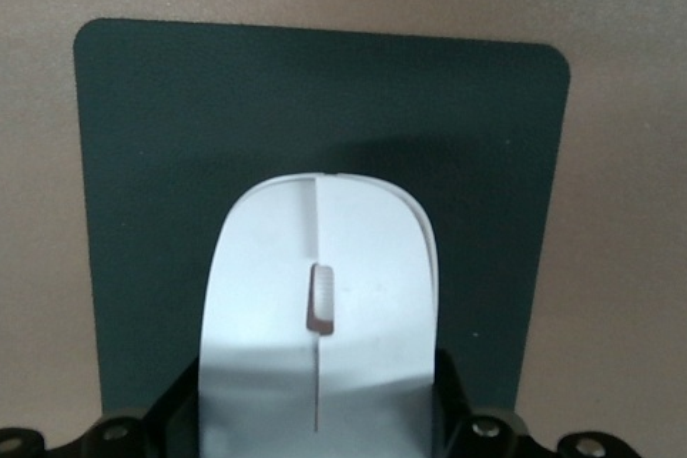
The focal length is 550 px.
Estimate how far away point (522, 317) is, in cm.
20.7
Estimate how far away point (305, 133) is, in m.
0.19
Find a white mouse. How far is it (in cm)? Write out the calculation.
Pixel: (318, 330)
Edges: (200, 348), (434, 348)
Apparent size = 434 - 200 = 234 px
True size ≈ 5.5 cm
Distance = focal length × true size / apparent size = 550 × 5.5 / 234 = 12.9 cm
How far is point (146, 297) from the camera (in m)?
0.20
